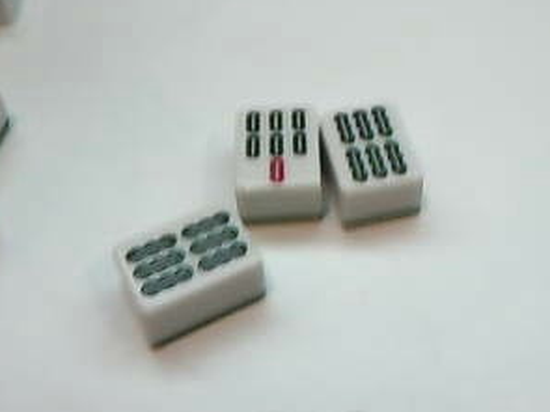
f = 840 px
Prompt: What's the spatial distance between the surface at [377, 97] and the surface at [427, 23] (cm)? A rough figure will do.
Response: I get 6 cm.

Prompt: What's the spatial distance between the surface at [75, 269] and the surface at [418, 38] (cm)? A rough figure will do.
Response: I get 19 cm.

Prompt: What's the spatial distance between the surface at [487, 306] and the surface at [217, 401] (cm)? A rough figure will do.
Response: I get 10 cm.

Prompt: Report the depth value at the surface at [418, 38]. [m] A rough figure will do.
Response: It's 0.41 m away.

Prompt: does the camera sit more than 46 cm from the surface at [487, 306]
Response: No.

